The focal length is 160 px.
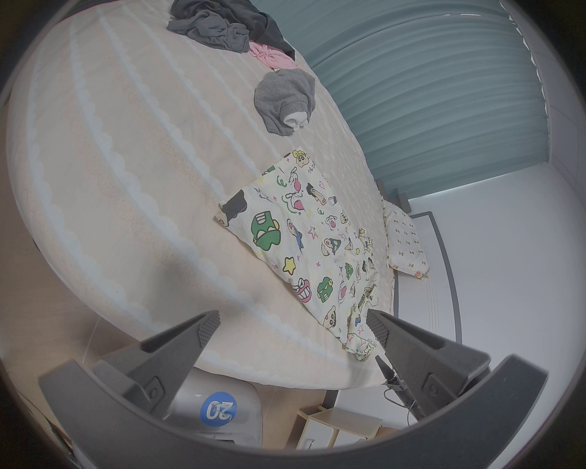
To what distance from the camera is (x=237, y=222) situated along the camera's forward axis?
6.46 inches

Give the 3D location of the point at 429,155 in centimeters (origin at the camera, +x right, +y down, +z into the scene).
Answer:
(137.8, -78.9, 116.6)

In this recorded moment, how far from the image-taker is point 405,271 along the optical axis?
967 mm

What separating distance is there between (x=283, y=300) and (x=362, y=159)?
3.975 ft

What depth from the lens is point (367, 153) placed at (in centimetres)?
143.1

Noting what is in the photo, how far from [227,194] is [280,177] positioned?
0.093m

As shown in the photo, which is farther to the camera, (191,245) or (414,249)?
(414,249)

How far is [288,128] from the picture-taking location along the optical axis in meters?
0.310

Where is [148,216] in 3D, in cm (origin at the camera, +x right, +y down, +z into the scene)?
(-13.3, -1.7, 11.6)

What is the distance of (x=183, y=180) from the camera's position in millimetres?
148

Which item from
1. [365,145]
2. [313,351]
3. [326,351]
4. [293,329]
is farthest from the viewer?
[365,145]

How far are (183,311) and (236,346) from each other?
7.5 centimetres

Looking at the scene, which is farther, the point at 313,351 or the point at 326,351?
the point at 326,351

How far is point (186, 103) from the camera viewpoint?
155mm

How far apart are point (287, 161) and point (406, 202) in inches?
69.81

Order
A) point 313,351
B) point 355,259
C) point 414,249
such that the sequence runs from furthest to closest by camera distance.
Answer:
point 414,249 → point 355,259 → point 313,351

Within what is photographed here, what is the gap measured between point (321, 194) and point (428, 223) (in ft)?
4.992

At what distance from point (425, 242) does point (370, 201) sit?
79.3cm

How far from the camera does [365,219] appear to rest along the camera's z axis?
68.2 centimetres

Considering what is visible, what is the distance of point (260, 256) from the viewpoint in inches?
7.80

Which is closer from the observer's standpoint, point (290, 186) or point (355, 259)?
point (290, 186)

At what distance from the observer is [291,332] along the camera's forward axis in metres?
0.220

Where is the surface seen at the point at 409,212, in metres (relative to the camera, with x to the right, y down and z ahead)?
(1.259, -0.232, 1.452)
